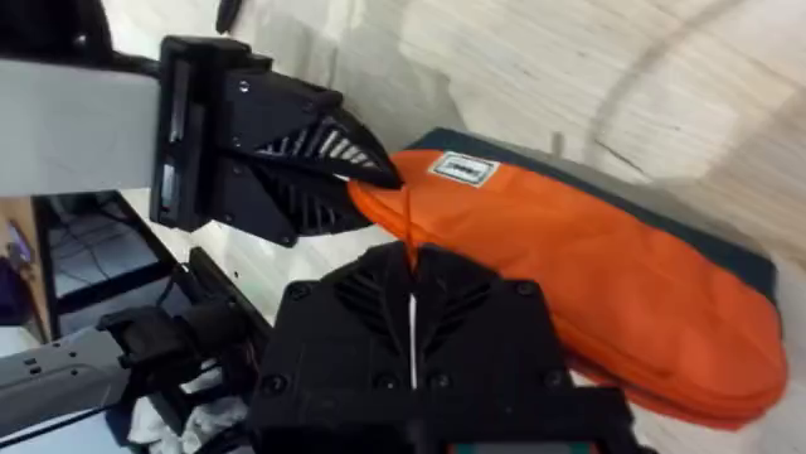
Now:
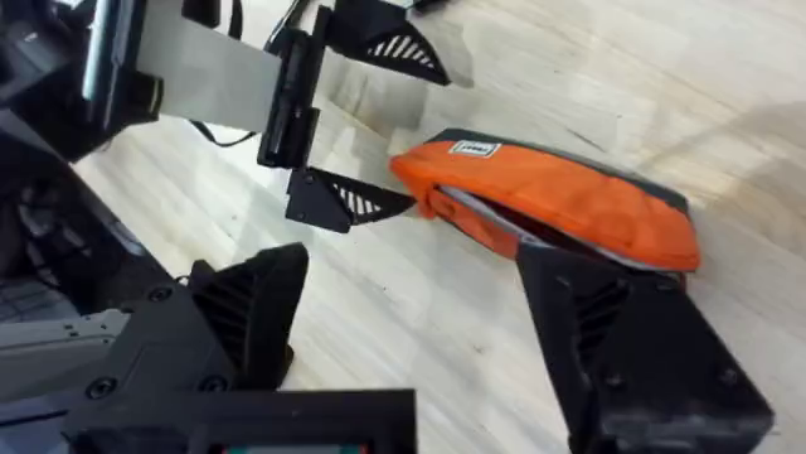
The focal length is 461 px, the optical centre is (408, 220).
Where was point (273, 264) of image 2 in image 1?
on the gripper
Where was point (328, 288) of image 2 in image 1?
hidden
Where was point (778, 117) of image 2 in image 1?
out of view
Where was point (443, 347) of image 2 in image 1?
hidden
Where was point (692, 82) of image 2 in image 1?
[802, 81]
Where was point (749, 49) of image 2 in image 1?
out of view
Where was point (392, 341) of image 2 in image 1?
hidden
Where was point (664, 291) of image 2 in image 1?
on the gripper
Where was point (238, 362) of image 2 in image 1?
on the gripper
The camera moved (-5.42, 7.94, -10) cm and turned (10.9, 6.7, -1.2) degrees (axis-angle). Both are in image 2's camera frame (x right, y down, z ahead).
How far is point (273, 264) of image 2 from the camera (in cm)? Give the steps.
Match in image 1: it moves with the camera, so can't triangulate
Estimated depth ≈ 16.5 cm
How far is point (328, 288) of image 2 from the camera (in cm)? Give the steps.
Match in image 1: hidden, so can't triangulate
Estimated depth ≈ 52.2 cm
